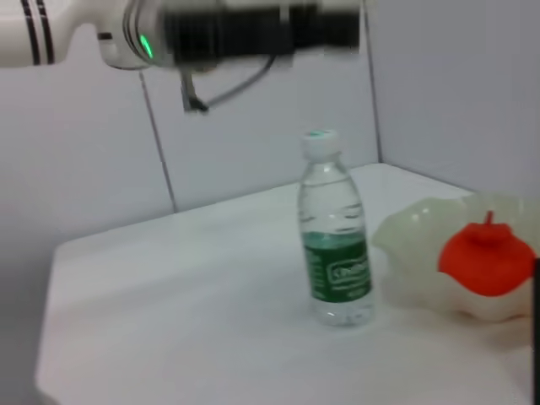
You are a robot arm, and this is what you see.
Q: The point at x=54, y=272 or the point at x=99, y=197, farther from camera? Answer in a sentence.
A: Comparing the point at x=99, y=197 and the point at x=54, y=272, the more distant object is the point at x=99, y=197.
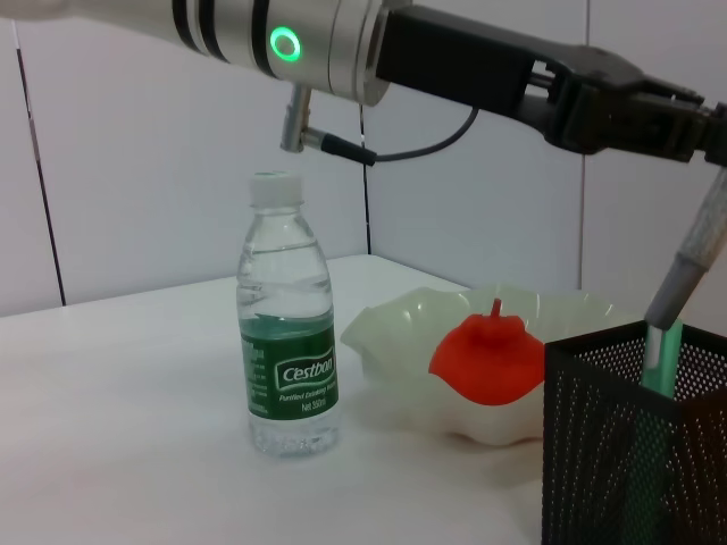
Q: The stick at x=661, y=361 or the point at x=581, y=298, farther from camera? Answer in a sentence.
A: Comparing the point at x=581, y=298 and the stick at x=661, y=361, the more distant object is the point at x=581, y=298.
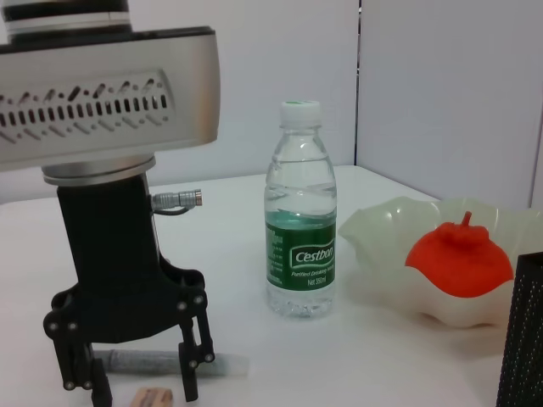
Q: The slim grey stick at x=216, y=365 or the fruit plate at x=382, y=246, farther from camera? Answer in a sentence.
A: Comparing the fruit plate at x=382, y=246 and the slim grey stick at x=216, y=365, the more distant object is the fruit plate.
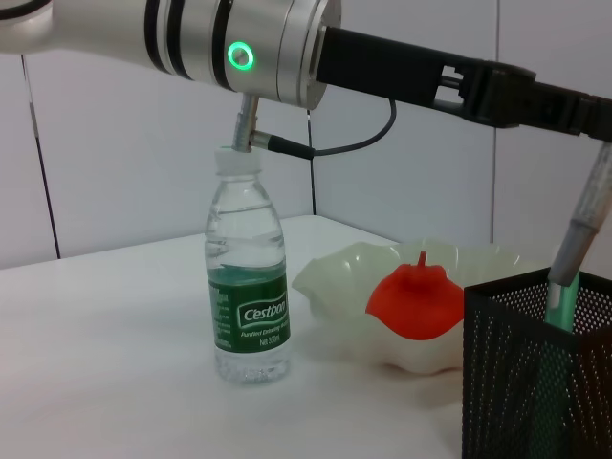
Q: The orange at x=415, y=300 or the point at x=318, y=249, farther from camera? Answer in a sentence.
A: Comparing the point at x=318, y=249 and the orange at x=415, y=300, the more distant object is the point at x=318, y=249.
